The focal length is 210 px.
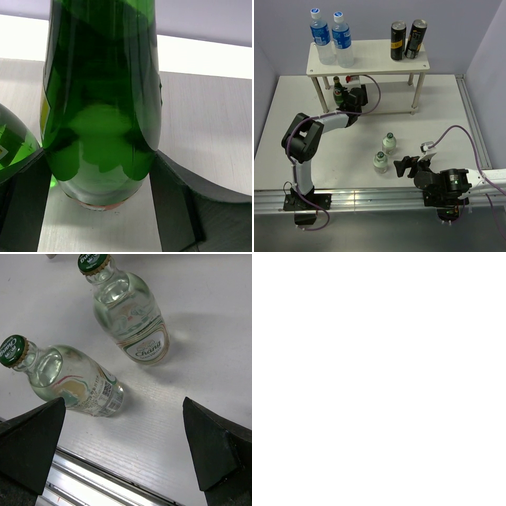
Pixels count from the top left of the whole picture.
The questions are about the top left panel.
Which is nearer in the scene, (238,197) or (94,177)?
(238,197)

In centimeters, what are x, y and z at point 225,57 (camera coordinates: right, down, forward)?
(15.9, -10.9, 34.0)

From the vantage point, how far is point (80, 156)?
102mm

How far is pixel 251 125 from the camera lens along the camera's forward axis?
223 millimetres

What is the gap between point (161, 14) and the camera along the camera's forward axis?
1.052 feet

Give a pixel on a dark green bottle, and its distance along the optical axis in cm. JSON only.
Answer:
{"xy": [101, 105], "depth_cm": 8.9}

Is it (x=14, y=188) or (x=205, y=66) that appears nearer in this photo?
(x=14, y=188)

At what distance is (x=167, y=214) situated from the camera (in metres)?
0.101

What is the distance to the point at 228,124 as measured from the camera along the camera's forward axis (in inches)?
8.68

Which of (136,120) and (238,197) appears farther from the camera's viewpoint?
(136,120)

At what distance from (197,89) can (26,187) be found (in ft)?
0.656

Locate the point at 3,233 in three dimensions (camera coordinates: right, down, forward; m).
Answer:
(-0.047, 0.041, 0.075)

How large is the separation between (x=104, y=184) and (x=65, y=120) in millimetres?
46

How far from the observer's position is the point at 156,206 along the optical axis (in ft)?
0.409

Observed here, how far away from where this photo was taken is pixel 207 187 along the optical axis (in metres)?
0.081

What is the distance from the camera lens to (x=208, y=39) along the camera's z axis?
35.6cm

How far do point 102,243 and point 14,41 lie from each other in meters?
0.313

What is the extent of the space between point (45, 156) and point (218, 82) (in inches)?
8.13
